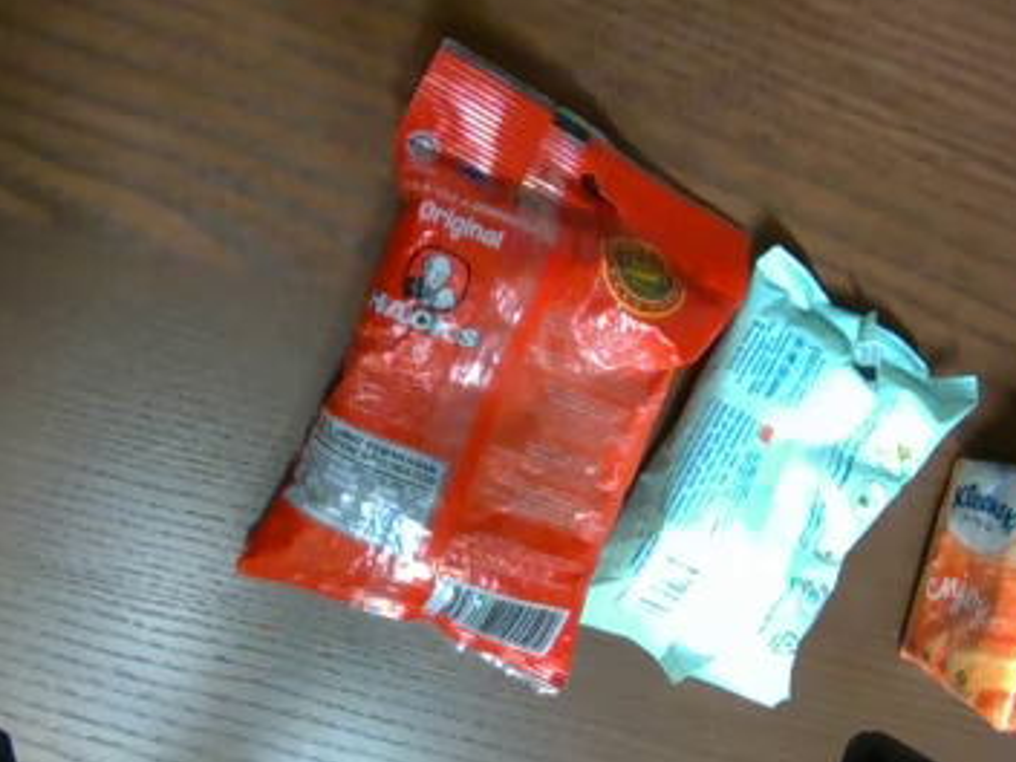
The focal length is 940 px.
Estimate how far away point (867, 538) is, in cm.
32.2
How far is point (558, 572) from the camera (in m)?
0.281
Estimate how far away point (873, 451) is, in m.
0.288
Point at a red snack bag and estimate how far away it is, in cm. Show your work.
Position in the image: (561, 281)
Edges: (414, 617), (602, 135)
Span in the image = √((602 − 414)² + (617 − 135)²) = 517 px
Physical span ≈ 15.1 cm
Depth = focal length × physical span ÷ span in the image = 940 × 15.1 ÷ 517 = 27.5 cm
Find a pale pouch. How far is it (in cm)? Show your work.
Position in the image: (818, 422)
Edges: (658, 656), (875, 318)
Span in the image = √((875 − 658)² + (656 − 318)²) = 402 px
Physical span ≈ 12.7 cm
Depth = focal length × physical span ÷ span in the image = 940 × 12.7 ÷ 402 = 29.7 cm
